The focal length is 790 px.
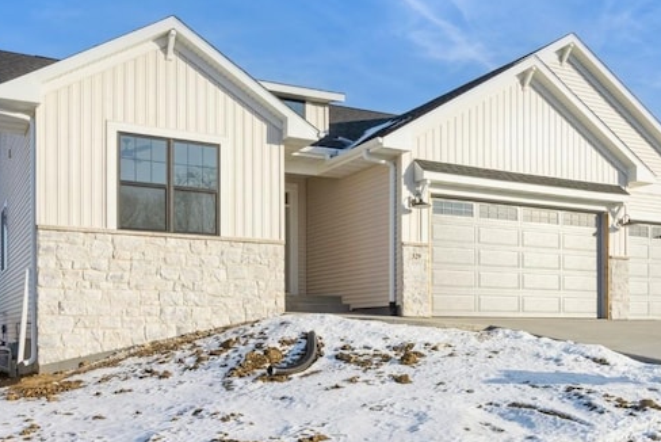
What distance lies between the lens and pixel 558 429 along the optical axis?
22.6ft

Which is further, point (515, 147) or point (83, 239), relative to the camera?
point (515, 147)

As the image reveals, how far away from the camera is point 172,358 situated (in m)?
10.9

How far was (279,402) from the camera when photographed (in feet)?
26.3

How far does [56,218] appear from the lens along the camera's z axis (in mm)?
12073

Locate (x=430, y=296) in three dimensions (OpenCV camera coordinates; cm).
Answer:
(189, 143, 1496)

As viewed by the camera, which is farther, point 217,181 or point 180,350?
point 217,181

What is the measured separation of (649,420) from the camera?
7.20 meters

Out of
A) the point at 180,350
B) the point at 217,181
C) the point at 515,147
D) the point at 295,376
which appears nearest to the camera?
the point at 295,376

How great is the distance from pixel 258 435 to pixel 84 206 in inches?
266

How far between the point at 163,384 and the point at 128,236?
381 cm

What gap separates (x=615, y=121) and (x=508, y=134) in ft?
15.5

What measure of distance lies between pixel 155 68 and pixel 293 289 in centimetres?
628

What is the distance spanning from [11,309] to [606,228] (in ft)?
40.5

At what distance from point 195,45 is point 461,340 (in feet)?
21.8

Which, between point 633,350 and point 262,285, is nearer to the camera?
point 633,350

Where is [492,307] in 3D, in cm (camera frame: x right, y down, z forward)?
(325, 173, 1579)

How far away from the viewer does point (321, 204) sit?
17397 millimetres

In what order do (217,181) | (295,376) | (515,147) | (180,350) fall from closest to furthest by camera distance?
(295,376) → (180,350) → (217,181) → (515,147)

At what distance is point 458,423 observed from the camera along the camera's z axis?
22.6ft

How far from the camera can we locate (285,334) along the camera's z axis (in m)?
11.0

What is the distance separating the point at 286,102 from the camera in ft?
62.7

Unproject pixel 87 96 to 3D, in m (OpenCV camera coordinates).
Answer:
(-3.81, -1.94, 12.45)
